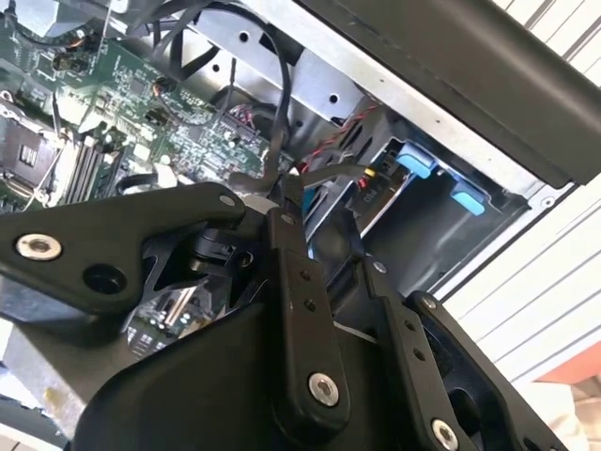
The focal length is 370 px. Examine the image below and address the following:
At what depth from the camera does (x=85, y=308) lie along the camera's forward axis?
0.061 metres

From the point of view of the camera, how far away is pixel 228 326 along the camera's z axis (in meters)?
0.076

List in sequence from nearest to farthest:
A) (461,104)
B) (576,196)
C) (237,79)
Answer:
(461,104) < (237,79) < (576,196)

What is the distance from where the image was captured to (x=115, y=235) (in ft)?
0.251

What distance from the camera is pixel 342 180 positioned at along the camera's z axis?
0.210 m

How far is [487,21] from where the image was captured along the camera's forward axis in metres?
0.134

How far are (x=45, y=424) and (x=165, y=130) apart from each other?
29.4cm

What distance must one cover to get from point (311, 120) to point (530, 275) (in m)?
0.267

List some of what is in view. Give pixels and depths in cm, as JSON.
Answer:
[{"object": "connector", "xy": [370, 183], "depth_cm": 17.7}]

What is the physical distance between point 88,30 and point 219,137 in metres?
0.129

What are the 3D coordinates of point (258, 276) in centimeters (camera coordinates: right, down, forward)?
(-1.1, 1.4, 10.0)

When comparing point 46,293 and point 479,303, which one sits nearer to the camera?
point 46,293

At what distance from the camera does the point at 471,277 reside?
0.185 meters

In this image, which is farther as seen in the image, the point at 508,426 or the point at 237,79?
the point at 237,79

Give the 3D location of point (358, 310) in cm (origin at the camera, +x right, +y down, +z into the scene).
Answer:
(1.6, 2.4, 10.5)

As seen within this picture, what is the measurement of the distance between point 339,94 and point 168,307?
313mm

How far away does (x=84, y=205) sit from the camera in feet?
0.260

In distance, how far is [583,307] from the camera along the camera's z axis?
0.380m
